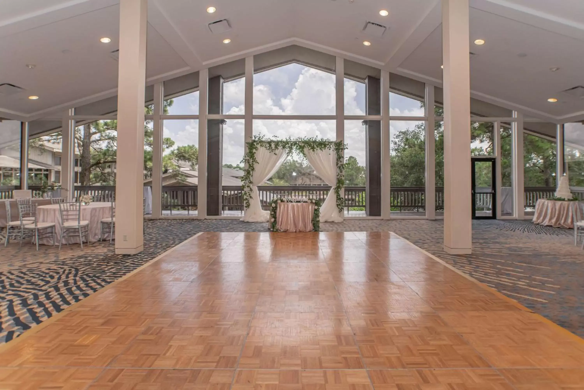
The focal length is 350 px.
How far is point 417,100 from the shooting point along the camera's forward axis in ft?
33.1

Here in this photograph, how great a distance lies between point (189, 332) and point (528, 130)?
11.2 meters

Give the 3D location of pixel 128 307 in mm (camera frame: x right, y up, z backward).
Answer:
(-1378, -948, -2910)

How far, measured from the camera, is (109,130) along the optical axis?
9992 mm

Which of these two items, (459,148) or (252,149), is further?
(252,149)

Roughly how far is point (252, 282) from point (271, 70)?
7982mm

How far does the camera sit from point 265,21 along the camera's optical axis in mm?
8234

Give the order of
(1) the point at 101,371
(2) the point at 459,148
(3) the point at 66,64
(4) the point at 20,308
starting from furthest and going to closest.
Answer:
(3) the point at 66,64 → (2) the point at 459,148 → (4) the point at 20,308 → (1) the point at 101,371

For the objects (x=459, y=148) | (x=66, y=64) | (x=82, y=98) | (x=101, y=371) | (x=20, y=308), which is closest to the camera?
(x=101, y=371)

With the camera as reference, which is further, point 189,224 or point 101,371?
point 189,224

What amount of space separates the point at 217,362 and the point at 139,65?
4.56m

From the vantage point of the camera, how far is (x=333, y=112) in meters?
10.0

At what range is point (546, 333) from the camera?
7.95ft

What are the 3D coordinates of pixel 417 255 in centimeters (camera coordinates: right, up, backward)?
(183, -89, -505)

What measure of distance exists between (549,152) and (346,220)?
6.31 m

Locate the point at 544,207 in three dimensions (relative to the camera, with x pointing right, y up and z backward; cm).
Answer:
(636, -33, -871)

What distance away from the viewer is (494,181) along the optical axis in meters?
10.2

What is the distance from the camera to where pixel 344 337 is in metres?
2.36

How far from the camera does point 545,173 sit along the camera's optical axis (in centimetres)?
1015

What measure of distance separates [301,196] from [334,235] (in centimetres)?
291

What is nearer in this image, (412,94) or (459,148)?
(459,148)

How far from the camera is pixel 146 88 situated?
10203mm

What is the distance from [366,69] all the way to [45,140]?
9604 millimetres
